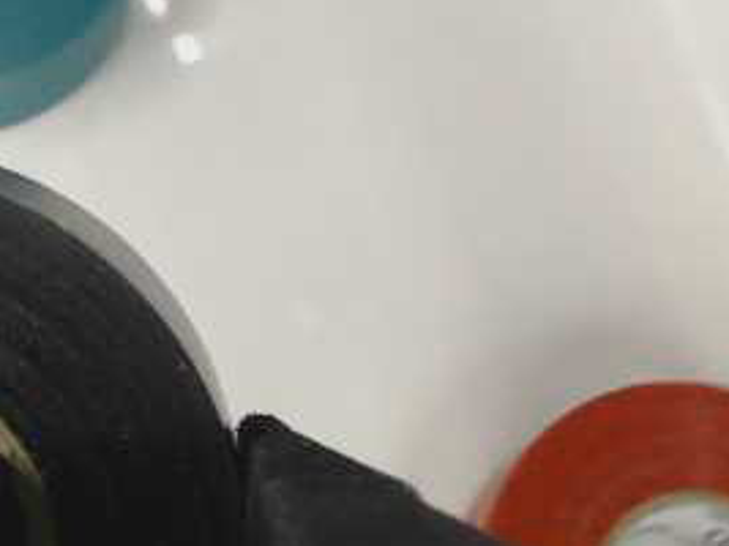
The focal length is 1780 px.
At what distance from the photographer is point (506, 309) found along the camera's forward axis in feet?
1.040

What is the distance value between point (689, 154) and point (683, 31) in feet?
0.085

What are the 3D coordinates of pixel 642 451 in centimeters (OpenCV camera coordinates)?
(4.4, 2.8, 28.6)

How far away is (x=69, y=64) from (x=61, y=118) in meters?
0.015

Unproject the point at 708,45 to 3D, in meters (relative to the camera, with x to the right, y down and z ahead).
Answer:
(0.064, -0.042, 0.347)

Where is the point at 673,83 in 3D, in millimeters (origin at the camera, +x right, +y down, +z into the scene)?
(57, -35, 346)

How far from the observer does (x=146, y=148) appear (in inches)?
12.57

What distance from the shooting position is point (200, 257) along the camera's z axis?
31.1 centimetres

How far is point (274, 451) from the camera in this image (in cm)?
14.1

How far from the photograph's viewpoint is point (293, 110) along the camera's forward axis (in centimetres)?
32.8

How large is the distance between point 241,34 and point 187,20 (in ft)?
0.034

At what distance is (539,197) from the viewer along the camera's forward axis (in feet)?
1.078

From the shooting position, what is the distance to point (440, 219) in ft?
1.059

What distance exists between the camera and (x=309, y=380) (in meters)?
0.305

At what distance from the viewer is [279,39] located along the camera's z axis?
334 mm

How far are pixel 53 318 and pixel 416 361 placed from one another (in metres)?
0.181

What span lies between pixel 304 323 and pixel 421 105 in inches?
1.99
